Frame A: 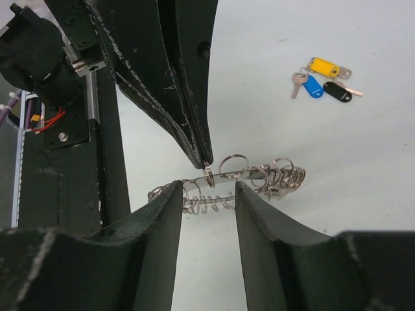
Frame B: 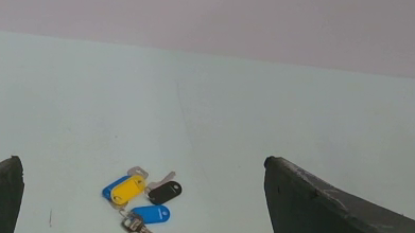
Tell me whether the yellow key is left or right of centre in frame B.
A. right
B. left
B

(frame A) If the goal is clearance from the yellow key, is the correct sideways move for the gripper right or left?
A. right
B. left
B

